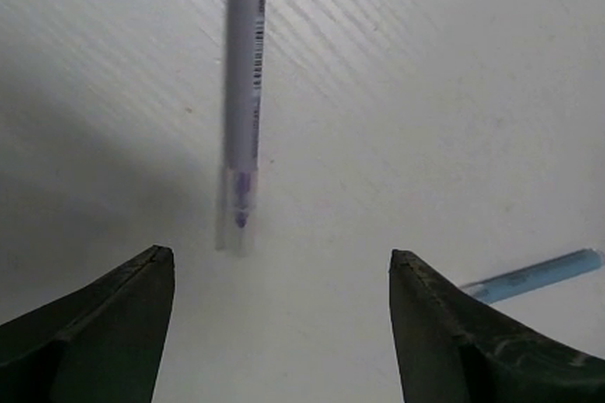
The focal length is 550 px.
Input: Loading items starting from the right side of the image, is the blue pen at column 576, row 263 loaded before or after the grey pen at column 245, row 28?
Output: before
Input: If a loop walks image rows from top to bottom, which of the grey pen at column 245, row 28 or the blue pen at column 576, row 263 does it hit last?
Output: the blue pen
Input: With y measured upward from the image's bottom edge, which of the blue pen at column 576, row 263 or the grey pen at column 245, row 28 comes first when sorting by y ascending?
Output: the blue pen
Input: If someone at the camera is told to take the leftmost of the two, which do they pick, the grey pen at column 245, row 28 or the blue pen at column 576, row 263?
Output: the grey pen
